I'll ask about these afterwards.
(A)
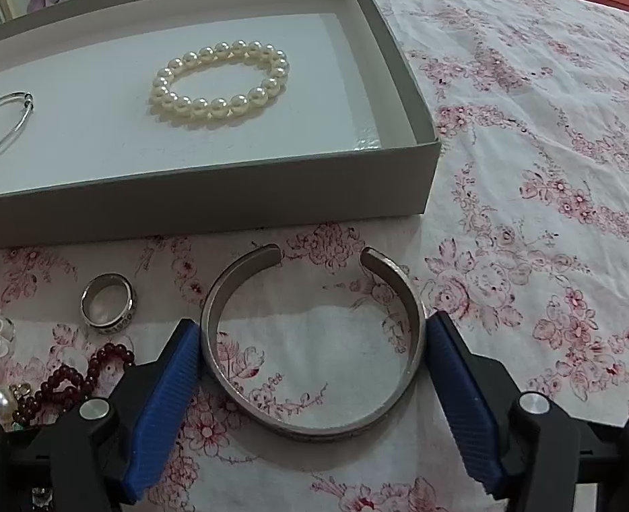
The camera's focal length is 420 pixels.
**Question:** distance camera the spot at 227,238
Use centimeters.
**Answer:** 14.7 cm

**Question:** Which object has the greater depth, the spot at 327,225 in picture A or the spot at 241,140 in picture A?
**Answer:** The spot at 241,140 in picture A

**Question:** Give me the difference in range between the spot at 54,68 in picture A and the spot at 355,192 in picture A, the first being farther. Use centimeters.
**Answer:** 9.3 cm

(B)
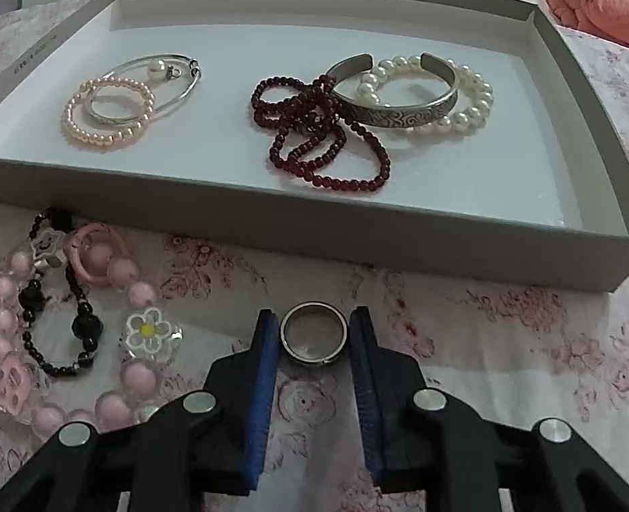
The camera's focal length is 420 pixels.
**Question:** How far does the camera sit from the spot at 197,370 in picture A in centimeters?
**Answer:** 11.4 cm

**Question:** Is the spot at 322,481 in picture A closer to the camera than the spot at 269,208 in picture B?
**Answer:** Yes

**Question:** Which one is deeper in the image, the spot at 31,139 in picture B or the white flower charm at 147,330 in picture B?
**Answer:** The spot at 31,139 in picture B

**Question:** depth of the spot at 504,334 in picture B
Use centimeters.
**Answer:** 12.8 cm

